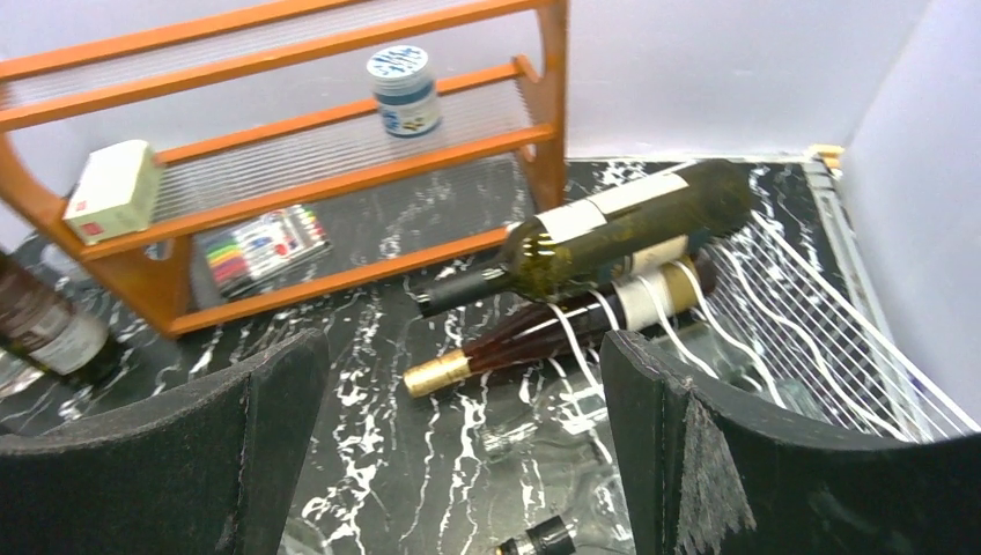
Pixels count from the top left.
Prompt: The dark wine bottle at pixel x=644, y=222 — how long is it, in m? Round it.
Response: 0.29 meters

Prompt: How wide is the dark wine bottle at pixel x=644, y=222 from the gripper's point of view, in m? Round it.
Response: 0.07 meters

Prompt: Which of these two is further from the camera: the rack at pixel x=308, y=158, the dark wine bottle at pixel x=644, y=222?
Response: The rack

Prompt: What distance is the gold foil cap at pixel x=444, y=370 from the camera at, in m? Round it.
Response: 0.48 meters

